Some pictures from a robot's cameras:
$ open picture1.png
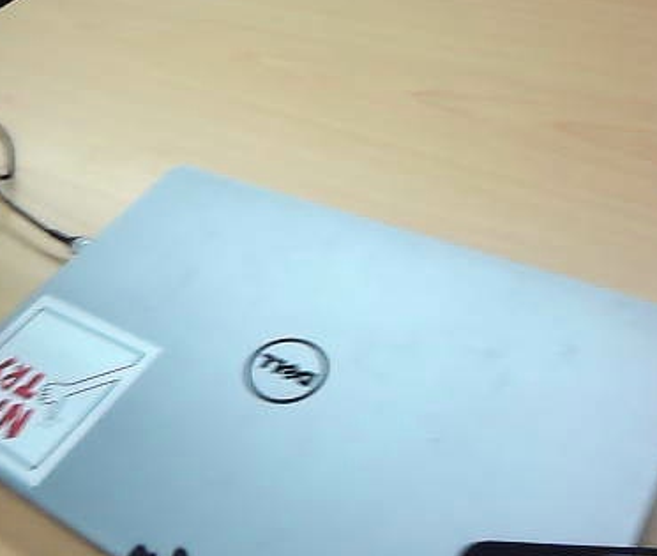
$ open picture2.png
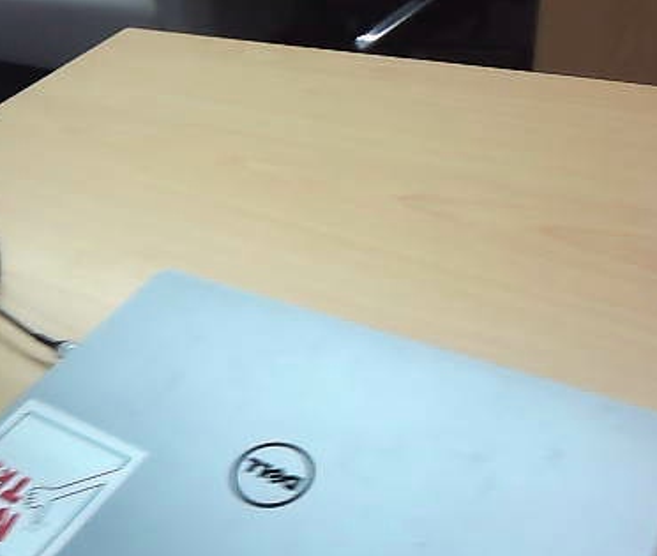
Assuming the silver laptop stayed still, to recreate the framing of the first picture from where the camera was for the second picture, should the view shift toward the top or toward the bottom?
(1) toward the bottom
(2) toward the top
(1)
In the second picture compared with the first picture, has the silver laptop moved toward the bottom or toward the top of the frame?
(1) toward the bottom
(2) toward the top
(1)
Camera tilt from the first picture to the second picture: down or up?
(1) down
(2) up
(2)
